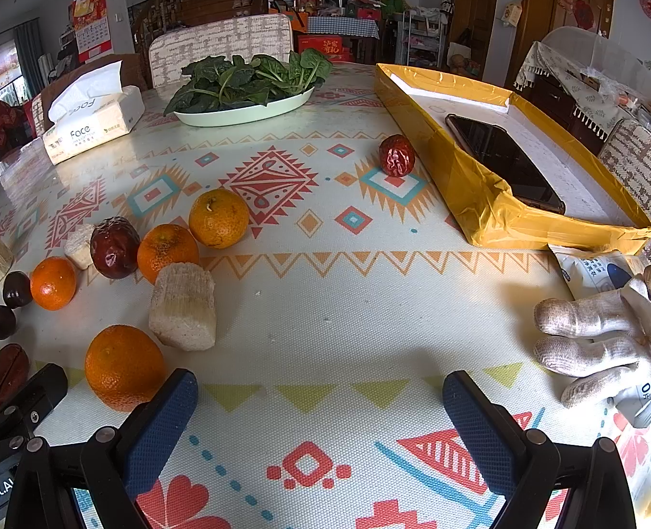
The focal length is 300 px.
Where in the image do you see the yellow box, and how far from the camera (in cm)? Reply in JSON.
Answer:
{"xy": [483, 201], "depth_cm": 14.3}

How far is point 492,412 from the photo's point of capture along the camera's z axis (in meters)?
0.071

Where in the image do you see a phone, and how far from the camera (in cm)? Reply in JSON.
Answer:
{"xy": [505, 167], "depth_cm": 21.1}

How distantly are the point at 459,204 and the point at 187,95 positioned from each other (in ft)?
0.948

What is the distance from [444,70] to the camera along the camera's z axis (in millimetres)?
2794

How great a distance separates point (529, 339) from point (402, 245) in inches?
3.48

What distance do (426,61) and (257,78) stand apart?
147.42 inches

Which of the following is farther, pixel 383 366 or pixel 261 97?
pixel 261 97

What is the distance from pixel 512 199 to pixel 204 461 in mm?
183

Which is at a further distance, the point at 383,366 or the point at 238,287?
the point at 238,287

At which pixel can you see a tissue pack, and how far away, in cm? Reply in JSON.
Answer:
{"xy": [94, 119], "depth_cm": 25.4}

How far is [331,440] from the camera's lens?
0.317ft

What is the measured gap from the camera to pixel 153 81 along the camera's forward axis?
61.7cm

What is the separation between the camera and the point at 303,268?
0.151 m

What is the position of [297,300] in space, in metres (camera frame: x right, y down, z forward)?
(-0.013, 0.017, 0.138)

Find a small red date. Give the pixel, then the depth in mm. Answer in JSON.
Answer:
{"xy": [397, 156], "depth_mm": 192}

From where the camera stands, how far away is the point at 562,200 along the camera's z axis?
213 millimetres

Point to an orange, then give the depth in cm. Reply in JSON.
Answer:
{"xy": [124, 366], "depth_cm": 8.5}

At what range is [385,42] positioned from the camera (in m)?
2.874

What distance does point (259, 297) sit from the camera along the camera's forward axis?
13.9cm

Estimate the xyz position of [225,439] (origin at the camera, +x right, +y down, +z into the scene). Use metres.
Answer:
(-0.039, 0.067, 0.095)
